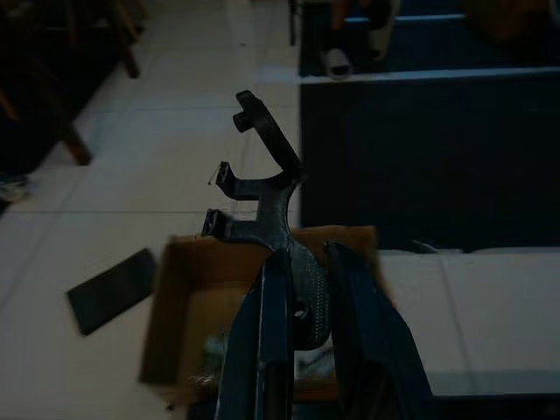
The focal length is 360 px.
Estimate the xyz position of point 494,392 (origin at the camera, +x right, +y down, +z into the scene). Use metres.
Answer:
(0.423, 0.362, 0.705)

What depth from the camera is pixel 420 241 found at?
91.8 cm

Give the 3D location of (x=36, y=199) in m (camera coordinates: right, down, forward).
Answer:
(-0.769, -0.032, 1.112)

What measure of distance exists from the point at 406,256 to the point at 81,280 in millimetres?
834

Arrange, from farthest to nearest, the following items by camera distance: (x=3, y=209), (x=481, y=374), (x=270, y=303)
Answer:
1. (x=3, y=209)
2. (x=481, y=374)
3. (x=270, y=303)

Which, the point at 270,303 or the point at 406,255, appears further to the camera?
the point at 406,255

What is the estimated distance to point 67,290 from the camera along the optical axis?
2.961 feet

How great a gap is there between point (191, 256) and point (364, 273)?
0.746 metres

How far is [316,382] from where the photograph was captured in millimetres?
583

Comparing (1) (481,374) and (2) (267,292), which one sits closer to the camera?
(2) (267,292)

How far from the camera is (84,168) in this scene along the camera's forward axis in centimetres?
118.8

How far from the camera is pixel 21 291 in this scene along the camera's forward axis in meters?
0.908

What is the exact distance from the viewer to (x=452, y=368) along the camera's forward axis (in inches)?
28.94

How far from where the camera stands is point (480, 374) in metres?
0.726

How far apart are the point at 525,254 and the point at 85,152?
1.321 m

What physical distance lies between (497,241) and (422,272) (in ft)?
0.730

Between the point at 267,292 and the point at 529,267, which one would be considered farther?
the point at 529,267

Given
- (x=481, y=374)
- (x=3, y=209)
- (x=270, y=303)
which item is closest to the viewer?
(x=270, y=303)

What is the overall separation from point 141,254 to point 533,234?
1.018 m

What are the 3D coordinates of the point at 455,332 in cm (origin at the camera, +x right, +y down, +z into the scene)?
(38.1, 26.9, 77.8)

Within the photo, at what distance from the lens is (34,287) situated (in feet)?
3.001

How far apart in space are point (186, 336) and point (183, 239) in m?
0.222

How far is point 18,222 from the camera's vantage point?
41.43 inches
